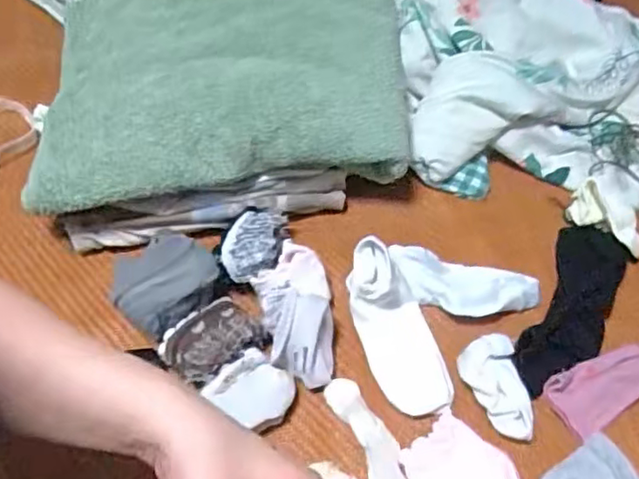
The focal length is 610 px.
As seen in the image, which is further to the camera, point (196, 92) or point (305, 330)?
point (196, 92)

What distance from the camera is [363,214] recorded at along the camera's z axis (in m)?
0.697

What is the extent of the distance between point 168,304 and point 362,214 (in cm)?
23.6

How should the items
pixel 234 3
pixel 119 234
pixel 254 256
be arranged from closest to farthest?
pixel 254 256 < pixel 119 234 < pixel 234 3

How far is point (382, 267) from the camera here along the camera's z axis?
1.908 ft

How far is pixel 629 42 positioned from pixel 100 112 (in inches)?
26.30

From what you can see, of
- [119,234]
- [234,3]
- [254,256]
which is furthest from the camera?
[234,3]

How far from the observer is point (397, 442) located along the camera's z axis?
0.528 m

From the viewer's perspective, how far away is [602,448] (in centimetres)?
49.3

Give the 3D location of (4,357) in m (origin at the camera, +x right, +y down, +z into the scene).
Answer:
(-0.182, 0.067, 0.372)

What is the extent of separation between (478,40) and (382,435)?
0.474 meters

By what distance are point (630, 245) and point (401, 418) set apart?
296 millimetres

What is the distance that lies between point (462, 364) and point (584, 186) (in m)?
0.244

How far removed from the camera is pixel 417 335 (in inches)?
22.61

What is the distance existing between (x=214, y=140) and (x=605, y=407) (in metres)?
0.451

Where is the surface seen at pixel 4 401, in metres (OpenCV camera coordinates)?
(-0.185, 0.095, 0.380)

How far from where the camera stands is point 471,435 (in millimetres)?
527

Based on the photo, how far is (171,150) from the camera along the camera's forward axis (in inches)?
24.66

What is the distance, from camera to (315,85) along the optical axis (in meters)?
0.642

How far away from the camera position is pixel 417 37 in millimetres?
745

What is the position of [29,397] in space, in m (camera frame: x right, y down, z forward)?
(-0.169, 0.092, 0.377)

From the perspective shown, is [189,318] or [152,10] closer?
[189,318]
